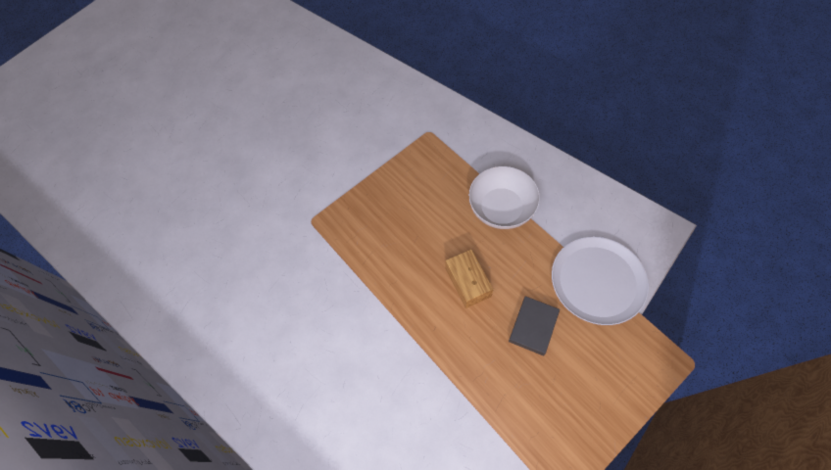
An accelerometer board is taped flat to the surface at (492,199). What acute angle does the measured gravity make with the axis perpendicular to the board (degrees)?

0

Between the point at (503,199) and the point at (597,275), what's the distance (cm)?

18.3

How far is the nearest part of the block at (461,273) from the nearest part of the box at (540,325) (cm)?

4.4

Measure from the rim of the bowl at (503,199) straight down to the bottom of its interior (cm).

3.2

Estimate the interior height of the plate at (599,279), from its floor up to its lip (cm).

0.8

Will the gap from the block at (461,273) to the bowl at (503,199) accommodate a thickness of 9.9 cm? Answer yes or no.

no

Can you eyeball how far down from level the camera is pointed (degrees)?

64

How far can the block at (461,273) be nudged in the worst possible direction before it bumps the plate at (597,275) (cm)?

8.9

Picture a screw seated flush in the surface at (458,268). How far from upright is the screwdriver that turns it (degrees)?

1

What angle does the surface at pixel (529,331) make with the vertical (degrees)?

90

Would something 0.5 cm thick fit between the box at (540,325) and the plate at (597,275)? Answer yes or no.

yes

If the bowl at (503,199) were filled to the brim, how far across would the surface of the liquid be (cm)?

10.4

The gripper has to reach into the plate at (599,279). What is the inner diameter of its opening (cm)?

13.3

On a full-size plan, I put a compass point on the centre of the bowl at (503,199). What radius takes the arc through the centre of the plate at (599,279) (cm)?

18.2

